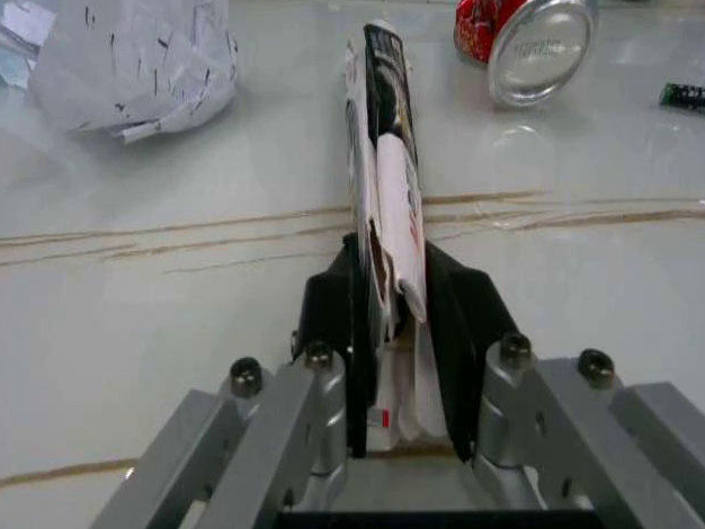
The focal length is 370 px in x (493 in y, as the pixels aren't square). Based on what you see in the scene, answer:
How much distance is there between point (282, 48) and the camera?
26.1cm

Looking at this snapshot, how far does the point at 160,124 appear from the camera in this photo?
0.174m

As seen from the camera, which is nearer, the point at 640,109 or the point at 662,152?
the point at 662,152

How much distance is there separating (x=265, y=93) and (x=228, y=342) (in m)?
0.141

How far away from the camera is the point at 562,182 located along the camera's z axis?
0.162 meters

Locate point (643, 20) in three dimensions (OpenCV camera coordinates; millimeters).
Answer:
(255, -160, 314)

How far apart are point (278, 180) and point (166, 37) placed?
7.6 cm

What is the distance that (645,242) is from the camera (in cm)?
13.8

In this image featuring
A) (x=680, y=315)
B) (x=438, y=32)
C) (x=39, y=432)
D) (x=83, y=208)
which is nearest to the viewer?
(x=39, y=432)

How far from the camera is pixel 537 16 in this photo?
0.571 feet

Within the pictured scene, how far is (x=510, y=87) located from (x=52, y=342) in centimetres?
22.2

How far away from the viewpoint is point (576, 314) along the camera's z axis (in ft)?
0.383

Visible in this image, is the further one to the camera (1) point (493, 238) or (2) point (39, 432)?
(1) point (493, 238)

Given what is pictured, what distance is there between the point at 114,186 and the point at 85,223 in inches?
0.79

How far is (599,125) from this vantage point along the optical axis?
19.5cm

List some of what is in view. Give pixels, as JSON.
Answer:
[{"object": "flattened wrapper", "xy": [383, 164]}]

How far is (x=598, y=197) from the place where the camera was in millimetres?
155

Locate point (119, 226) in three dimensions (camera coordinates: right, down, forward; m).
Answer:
(-0.091, -0.011, 0.141)
